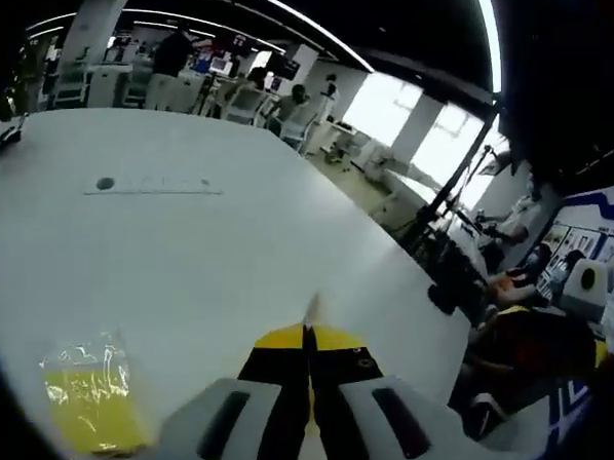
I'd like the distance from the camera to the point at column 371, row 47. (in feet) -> about 11.2 feet
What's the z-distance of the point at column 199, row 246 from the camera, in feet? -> about 0.9 feet
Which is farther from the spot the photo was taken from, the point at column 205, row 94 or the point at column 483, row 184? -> the point at column 483, row 184
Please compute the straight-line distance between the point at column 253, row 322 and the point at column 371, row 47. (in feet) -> about 17.8 feet
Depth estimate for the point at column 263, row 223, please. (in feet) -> about 1.3 feet
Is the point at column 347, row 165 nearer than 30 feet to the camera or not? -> yes
